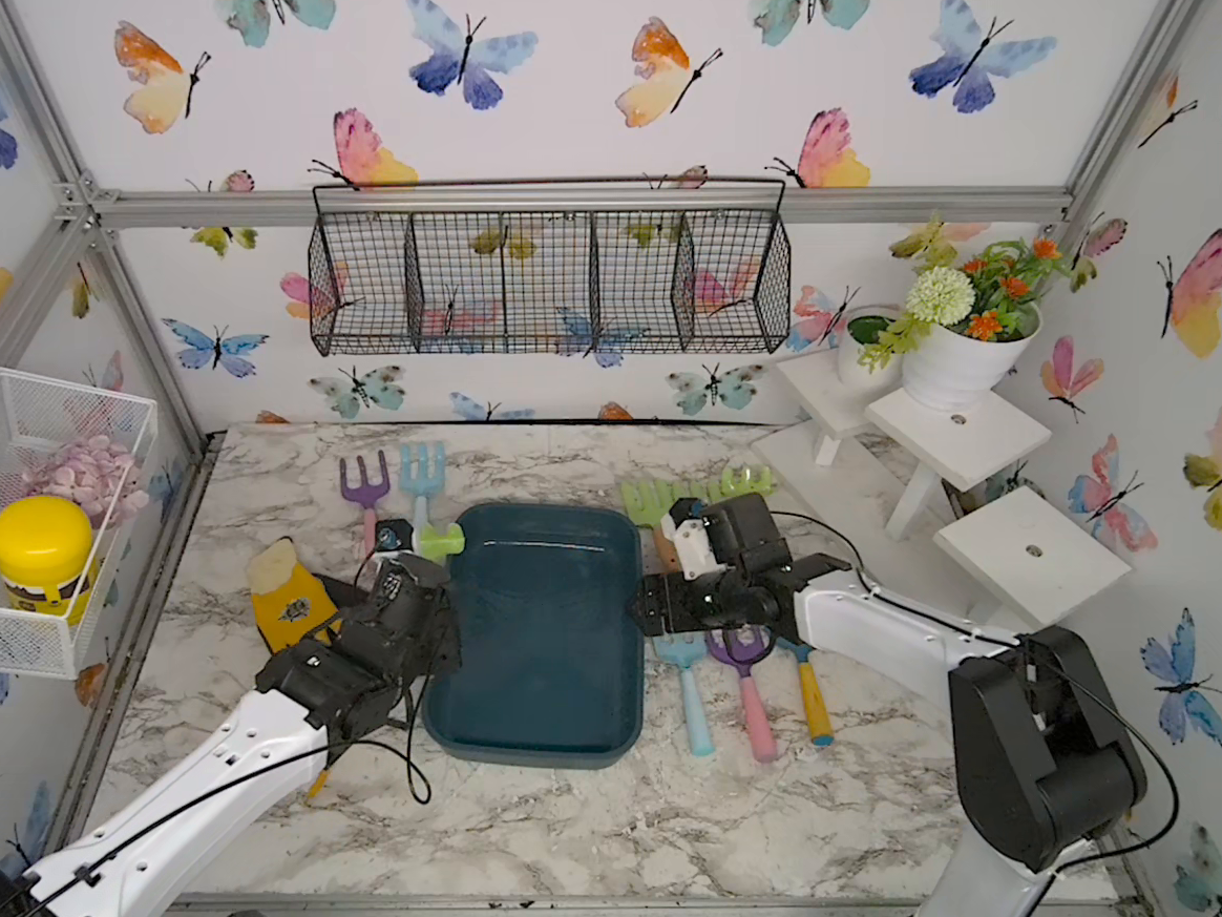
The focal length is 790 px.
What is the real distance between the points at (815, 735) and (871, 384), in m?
0.454
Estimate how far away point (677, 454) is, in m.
1.229
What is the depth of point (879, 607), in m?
0.609
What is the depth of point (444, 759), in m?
0.906
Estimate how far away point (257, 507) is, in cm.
115.9
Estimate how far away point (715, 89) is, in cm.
88.5
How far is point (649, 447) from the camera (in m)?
1.233
